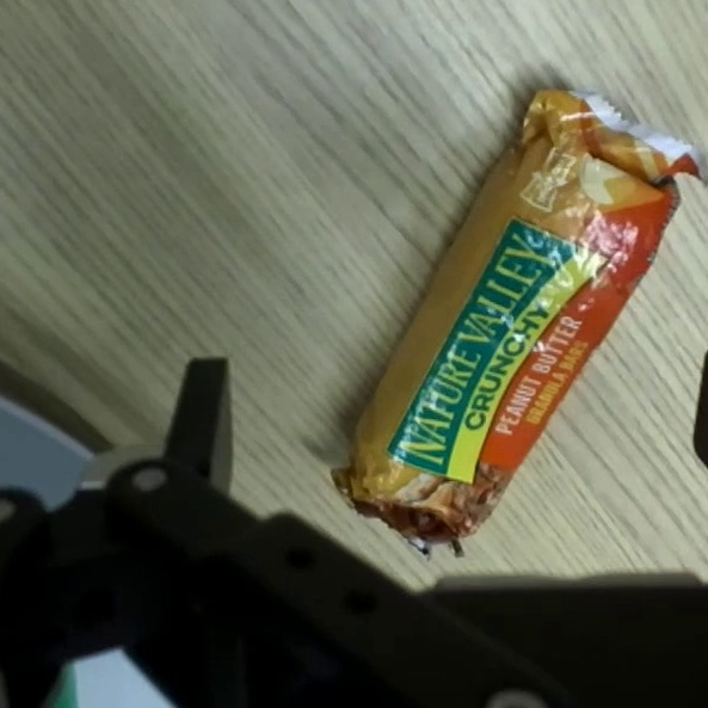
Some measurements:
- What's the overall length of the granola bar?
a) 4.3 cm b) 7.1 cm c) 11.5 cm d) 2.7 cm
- c
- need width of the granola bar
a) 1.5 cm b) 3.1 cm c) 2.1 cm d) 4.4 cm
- d
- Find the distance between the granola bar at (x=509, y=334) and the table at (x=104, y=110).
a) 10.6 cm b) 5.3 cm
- a
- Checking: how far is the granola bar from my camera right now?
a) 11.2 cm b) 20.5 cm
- b
